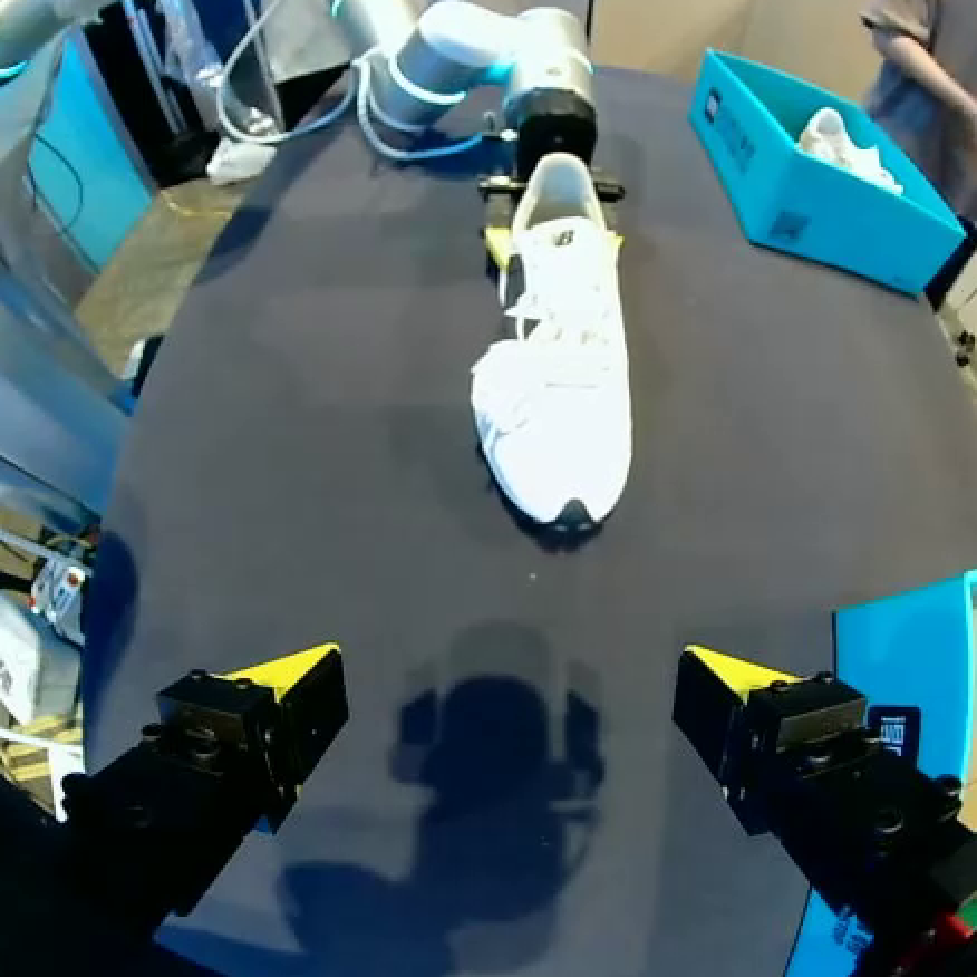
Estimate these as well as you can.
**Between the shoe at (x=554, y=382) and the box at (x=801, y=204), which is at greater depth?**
box

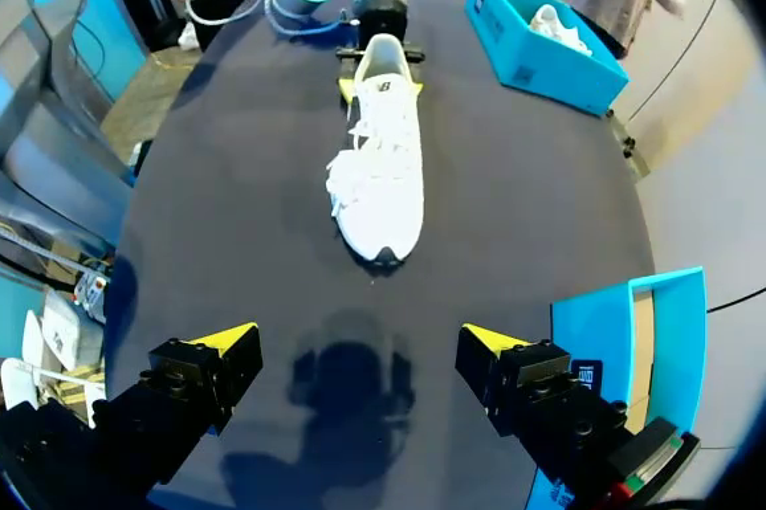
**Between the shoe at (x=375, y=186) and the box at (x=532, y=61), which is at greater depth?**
box

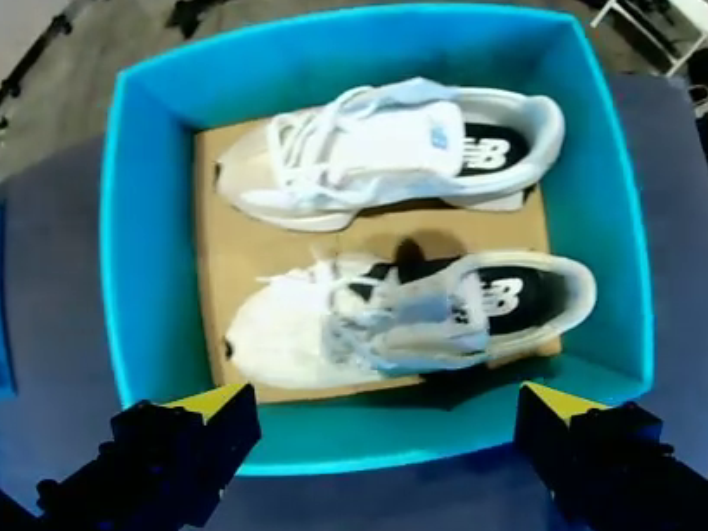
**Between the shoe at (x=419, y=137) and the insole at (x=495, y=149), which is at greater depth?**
insole

